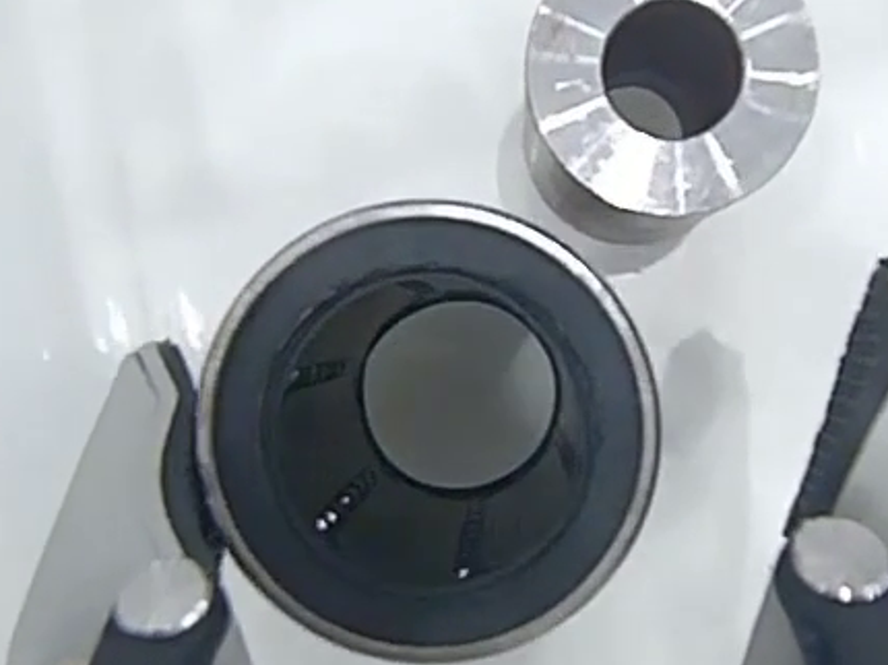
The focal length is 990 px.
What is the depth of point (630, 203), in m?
0.126
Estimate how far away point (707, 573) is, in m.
0.178
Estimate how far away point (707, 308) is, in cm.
17.7
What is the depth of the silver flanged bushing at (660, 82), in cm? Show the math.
Actual span ≈ 3.8 cm
Opposite edges: (525, 82), (818, 82)
Apparent span = 818 − 525 = 293 px
Distance from the camera = focal length × actual span ÷ apparent span = 990 × 3.8 ÷ 293 = 12.8 cm
